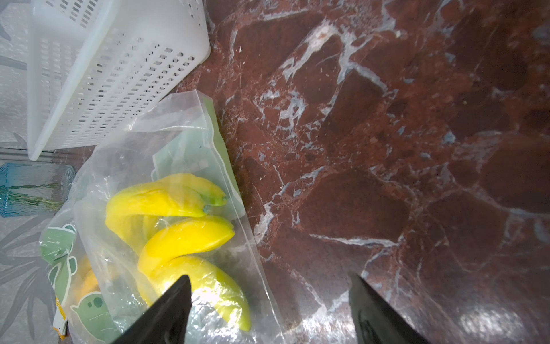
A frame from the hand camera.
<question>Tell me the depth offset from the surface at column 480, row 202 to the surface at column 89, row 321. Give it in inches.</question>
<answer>about 8.4 in</answer>
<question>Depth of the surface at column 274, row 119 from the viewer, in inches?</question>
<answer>about 7.0 in</answer>
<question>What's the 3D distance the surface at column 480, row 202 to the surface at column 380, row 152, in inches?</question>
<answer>about 2.1 in</answer>
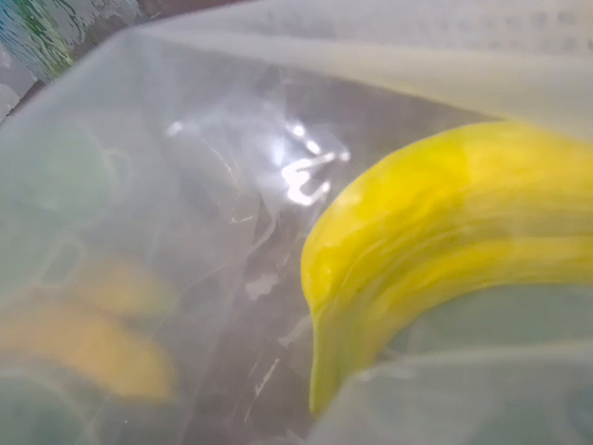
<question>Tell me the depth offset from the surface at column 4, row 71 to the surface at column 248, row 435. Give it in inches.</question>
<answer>about -19.3 in</answer>
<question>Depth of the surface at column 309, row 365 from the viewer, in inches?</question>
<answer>about 7.5 in</answer>
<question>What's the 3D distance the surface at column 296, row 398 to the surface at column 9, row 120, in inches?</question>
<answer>about 21.4 in</answer>
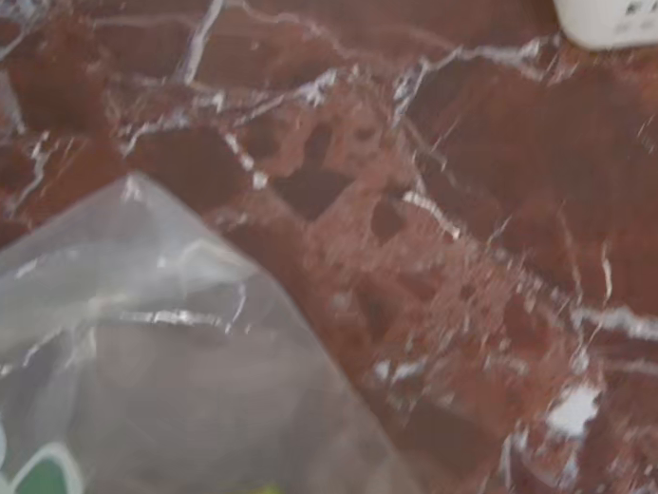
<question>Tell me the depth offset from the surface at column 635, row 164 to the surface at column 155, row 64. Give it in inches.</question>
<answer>about 2.0 in</answer>
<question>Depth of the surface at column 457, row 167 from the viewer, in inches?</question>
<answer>about 10.3 in</answer>
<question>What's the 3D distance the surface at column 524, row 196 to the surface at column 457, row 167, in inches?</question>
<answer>about 1.2 in</answer>
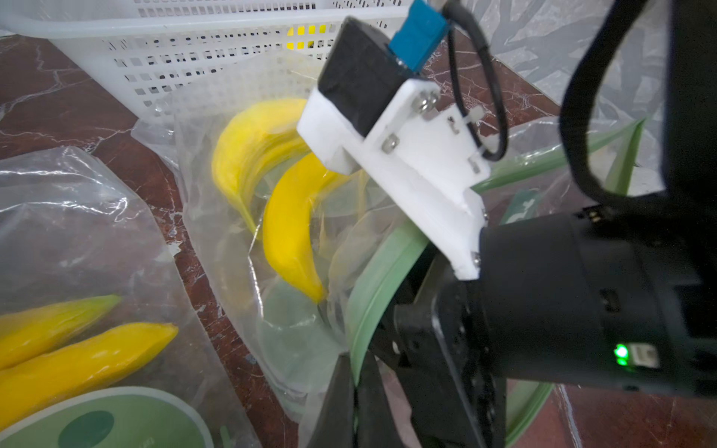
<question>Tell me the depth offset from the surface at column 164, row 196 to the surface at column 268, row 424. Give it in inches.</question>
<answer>about -2.8 in</answer>
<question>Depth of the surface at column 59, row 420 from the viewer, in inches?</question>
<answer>about 4.7 in</answer>
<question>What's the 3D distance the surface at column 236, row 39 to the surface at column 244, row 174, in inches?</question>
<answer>about 4.5 in</answer>
